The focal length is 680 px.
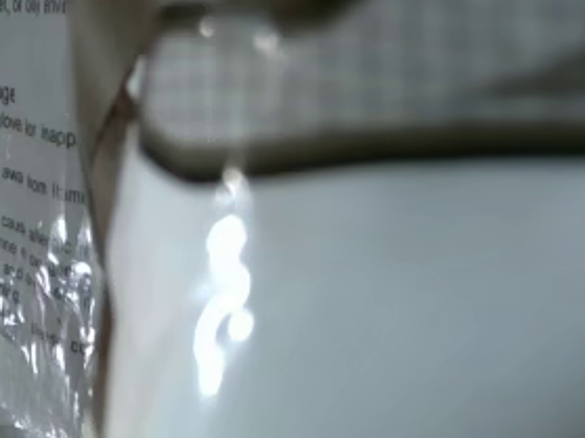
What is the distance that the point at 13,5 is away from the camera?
10.0 cm

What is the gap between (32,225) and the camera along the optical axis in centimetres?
10.6

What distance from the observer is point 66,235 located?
103 millimetres

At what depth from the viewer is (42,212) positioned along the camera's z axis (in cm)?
10.4

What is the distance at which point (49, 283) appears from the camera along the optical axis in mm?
106

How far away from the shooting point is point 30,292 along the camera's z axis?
0.108m

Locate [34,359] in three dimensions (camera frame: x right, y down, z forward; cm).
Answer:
(-4.4, 2.4, 10.9)

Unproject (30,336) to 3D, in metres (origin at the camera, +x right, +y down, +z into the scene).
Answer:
(-0.044, 0.020, 0.109)

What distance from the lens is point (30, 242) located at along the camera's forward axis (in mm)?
107

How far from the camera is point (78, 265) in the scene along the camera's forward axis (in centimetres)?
10.2

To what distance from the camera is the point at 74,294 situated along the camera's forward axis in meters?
0.103
